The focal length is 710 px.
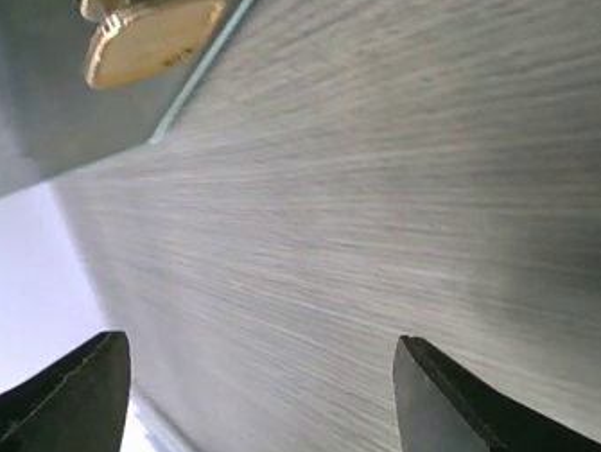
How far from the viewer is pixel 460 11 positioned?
132mm

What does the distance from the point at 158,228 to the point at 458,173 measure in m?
0.276

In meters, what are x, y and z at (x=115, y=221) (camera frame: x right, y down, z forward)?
(-0.136, -0.003, 0.510)

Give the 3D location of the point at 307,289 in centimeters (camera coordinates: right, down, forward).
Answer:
(0.2, 2.2, 24.2)

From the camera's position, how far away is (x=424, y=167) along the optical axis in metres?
0.158

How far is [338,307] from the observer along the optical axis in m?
0.226

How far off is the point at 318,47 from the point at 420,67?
3.9 cm

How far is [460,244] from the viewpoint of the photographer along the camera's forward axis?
157 mm

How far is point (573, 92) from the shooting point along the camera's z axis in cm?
11.6

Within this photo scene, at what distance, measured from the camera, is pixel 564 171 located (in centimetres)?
12.3

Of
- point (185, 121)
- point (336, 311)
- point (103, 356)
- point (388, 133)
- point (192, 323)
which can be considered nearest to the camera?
point (103, 356)

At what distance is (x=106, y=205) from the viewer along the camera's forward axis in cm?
51.4

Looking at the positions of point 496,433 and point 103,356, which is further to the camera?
point 103,356

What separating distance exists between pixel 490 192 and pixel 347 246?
0.068 metres

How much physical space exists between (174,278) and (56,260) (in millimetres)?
381

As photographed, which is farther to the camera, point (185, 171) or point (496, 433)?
point (185, 171)

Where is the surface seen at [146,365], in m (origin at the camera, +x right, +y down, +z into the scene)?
(-0.145, 0.130, 0.646)

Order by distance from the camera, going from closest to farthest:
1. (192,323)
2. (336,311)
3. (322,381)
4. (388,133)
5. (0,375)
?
1. (388,133)
2. (336,311)
3. (322,381)
4. (192,323)
5. (0,375)

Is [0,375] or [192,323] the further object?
[0,375]

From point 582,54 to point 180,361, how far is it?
41.7 centimetres

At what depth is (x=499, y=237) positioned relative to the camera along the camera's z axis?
14.5cm

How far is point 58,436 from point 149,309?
0.426 m

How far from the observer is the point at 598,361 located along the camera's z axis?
0.133 metres
